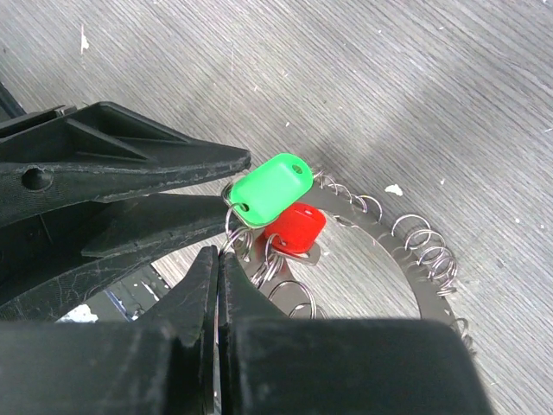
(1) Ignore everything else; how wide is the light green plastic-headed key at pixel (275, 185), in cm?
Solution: ~2.1 centimetres.
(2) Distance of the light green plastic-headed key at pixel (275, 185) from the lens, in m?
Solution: ~0.161 metres.
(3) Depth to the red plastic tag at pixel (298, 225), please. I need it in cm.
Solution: ~18.4 centimetres.
